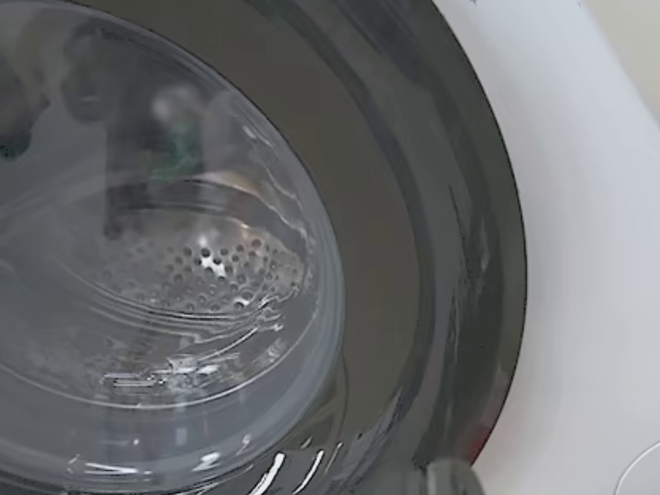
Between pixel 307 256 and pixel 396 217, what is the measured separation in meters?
0.075

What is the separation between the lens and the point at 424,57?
367mm

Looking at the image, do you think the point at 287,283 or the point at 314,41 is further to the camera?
the point at 287,283

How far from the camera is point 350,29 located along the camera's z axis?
1.193 ft

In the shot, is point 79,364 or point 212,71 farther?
point 79,364

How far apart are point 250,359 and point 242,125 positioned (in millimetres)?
152

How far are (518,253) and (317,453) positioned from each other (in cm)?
18.2

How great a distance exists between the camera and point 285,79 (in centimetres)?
37.9

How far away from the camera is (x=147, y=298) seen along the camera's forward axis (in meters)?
0.514

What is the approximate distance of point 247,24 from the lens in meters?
0.367

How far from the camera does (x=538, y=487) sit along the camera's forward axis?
53.9 centimetres

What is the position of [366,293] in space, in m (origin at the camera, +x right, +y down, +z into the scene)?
(0.021, 0.026, 0.436)

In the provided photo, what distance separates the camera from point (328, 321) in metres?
0.465

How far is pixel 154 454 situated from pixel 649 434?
342 millimetres

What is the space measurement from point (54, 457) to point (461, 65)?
0.368 meters

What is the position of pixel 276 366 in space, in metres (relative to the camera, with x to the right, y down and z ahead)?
(-0.034, 0.076, 0.494)

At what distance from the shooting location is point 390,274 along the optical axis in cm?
42.8

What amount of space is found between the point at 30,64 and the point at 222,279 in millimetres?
158

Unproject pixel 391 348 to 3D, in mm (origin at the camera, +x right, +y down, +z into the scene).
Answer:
(36, 59, 449)

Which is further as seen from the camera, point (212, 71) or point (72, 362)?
point (72, 362)

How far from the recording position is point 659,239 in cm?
45.5
